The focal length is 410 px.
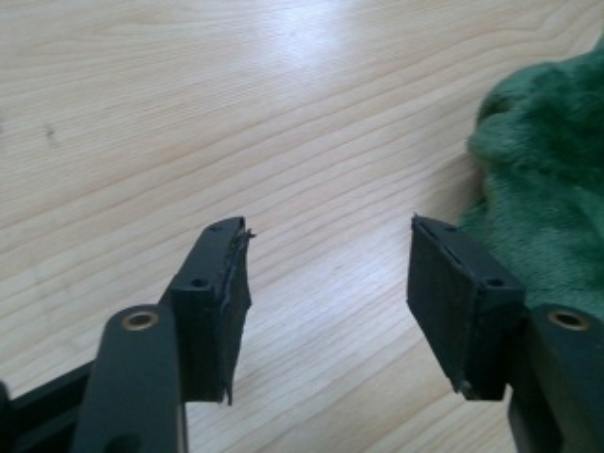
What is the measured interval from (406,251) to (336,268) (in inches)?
1.22

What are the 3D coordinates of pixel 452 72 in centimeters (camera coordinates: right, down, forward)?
(8.4, -8.7, 23.2)

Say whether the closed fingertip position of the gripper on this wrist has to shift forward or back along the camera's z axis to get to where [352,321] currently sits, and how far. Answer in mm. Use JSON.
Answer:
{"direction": "forward", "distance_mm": 41}

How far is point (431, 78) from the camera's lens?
0.748ft

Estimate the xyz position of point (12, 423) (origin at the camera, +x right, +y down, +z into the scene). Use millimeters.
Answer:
(-42, 28, 56)

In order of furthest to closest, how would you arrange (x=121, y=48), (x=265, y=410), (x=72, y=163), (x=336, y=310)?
(x=121, y=48) → (x=72, y=163) → (x=336, y=310) → (x=265, y=410)

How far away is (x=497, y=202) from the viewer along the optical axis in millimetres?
148

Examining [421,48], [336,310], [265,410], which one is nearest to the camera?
[265,410]

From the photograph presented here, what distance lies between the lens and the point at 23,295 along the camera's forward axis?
0.145 metres

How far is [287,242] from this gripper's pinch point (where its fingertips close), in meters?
0.056

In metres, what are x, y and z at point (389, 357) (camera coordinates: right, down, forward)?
(0.032, 0.047, 0.149)

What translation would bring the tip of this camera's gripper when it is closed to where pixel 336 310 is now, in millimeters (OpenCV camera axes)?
(7, 25, 43)

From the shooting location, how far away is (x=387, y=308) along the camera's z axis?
158 millimetres

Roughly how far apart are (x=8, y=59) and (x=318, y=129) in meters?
0.164

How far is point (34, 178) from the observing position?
0.557 feet

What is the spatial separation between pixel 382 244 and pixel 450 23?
16.9 cm

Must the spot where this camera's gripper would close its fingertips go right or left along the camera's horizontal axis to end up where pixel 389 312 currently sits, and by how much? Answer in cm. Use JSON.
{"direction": "right", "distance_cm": 2.7}

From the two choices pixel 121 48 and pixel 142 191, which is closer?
pixel 142 191

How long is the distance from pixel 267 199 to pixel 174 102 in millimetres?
72

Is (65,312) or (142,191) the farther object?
(142,191)

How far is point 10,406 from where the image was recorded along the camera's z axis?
0.056m

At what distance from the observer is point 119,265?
0.155 metres

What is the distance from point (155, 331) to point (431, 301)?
5.8 centimetres

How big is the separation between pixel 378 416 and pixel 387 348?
0.93 inches

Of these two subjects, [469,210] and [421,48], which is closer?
[469,210]

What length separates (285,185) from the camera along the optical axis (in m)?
0.182

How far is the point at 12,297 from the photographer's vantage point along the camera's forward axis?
0.144m
